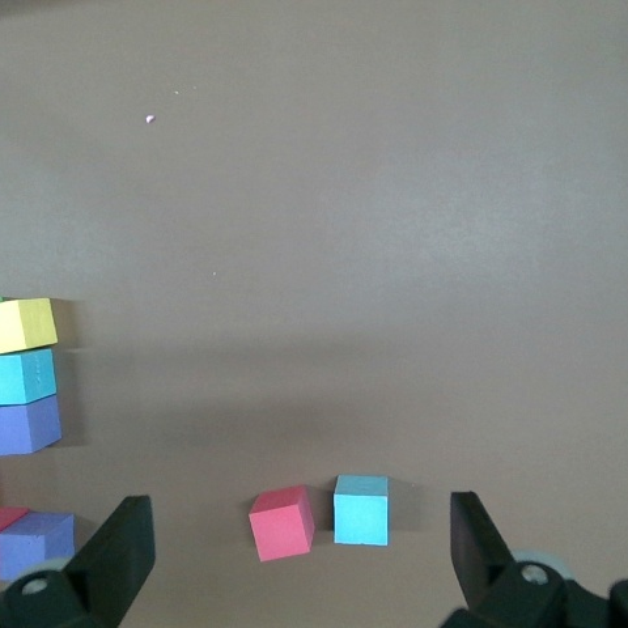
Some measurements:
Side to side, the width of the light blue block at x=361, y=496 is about 2.4 in.
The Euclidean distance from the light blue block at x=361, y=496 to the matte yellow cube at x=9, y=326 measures 17.8 in.
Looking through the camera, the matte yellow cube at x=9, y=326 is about 23.0 in away.
